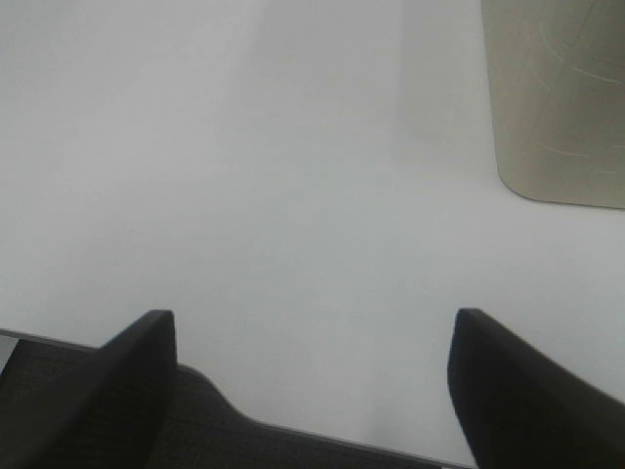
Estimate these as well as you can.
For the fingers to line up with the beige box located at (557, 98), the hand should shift 15.7 centimetres right.
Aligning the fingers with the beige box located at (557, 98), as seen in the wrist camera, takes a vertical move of 3.2 centimetres up.
